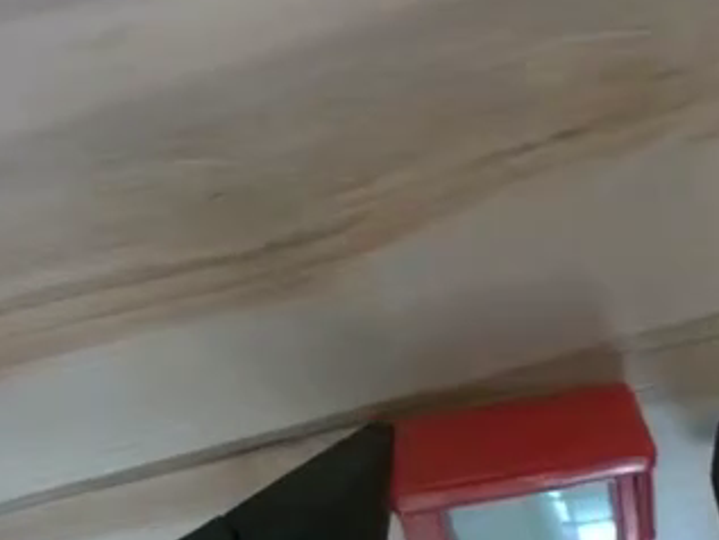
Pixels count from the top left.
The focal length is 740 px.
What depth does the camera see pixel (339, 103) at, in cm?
9.8 centimeters
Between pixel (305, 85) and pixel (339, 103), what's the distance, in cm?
0.5 centimeters
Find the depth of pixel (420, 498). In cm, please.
9.8 centimeters
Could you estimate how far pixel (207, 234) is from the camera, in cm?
10.9 centimeters
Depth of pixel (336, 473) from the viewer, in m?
0.086 meters
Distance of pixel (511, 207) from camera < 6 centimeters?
no
